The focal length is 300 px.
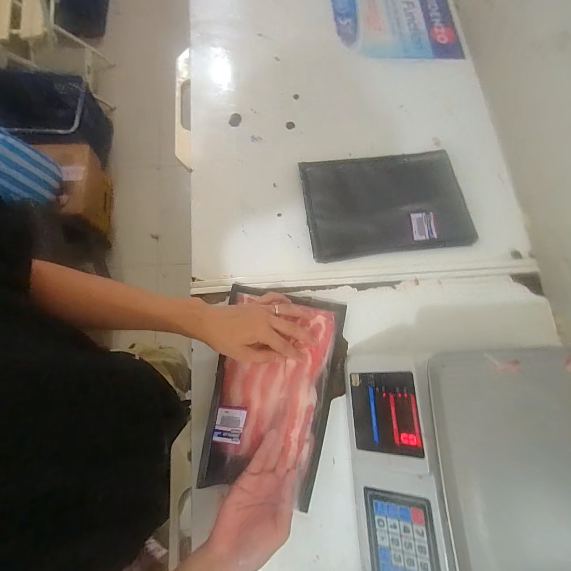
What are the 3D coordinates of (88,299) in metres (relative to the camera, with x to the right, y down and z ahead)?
(-0.270, 0.019, 0.418)

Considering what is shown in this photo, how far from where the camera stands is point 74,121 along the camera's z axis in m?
1.743

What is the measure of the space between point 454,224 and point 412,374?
318mm

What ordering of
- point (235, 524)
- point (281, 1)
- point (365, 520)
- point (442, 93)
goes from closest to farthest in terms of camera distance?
point (235, 524) < point (365, 520) < point (442, 93) < point (281, 1)

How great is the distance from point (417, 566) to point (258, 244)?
1.699 feet

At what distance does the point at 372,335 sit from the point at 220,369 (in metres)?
0.260

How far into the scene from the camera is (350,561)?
1.401 ft

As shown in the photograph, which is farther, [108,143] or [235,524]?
[108,143]

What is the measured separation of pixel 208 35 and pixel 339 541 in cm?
102.1

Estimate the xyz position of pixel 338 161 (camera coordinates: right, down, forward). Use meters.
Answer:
(0.106, -0.249, 0.613)

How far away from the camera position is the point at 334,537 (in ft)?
1.442

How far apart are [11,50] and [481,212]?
208.6cm

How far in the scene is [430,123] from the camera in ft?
2.112

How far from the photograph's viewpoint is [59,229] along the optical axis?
3.810 ft

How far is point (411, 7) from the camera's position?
73.5cm

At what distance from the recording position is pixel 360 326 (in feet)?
1.727

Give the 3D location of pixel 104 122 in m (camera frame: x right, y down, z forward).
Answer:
(-1.043, -0.940, 1.757)

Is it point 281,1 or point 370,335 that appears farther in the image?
point 281,1

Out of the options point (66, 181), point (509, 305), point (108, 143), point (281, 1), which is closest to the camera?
point (509, 305)

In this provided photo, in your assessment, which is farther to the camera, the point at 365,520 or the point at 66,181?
the point at 66,181

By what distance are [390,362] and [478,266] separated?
276 millimetres

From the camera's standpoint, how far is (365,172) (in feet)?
1.949

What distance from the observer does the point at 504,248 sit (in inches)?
22.81
